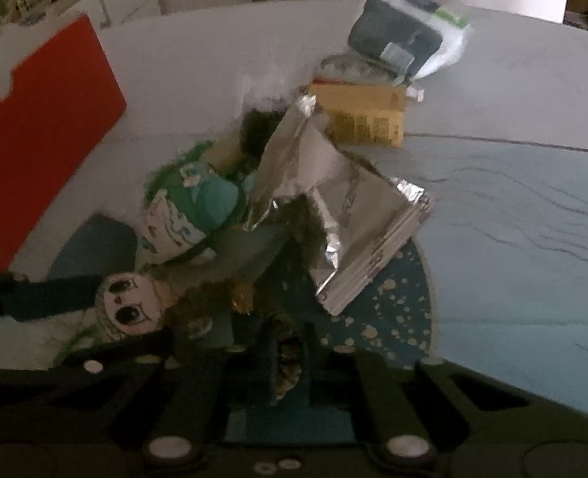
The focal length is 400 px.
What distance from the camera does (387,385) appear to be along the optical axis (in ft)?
0.256

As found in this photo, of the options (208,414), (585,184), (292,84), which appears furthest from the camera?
(292,84)

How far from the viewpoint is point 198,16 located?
1.587 feet

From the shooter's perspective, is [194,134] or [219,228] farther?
[194,134]

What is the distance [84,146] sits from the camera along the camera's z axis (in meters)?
0.308

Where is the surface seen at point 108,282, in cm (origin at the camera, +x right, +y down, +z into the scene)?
(-9.2, 2.2, 18.5)

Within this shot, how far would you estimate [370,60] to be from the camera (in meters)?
0.317

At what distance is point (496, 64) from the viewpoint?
32.3 centimetres

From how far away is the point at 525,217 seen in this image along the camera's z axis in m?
0.217

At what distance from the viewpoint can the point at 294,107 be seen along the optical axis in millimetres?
226

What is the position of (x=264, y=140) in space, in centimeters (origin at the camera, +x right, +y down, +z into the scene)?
(-1.8, -6.0, 24.2)

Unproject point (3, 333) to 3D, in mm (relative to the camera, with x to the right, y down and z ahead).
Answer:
(-193, 63, 213)

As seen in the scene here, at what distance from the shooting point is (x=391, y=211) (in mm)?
218

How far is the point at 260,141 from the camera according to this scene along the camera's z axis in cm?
24.4

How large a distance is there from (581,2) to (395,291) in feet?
10.208

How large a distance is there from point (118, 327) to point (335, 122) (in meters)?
0.183

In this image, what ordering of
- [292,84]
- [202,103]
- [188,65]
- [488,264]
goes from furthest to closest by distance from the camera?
1. [188,65]
2. [202,103]
3. [292,84]
4. [488,264]

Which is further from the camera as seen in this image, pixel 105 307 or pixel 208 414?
pixel 105 307

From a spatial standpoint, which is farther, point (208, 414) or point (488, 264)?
point (488, 264)

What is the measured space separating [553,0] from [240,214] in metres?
1.270

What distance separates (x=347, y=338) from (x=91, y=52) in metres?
0.301

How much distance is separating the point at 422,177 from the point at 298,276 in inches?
4.09

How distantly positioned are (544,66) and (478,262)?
0.857 ft
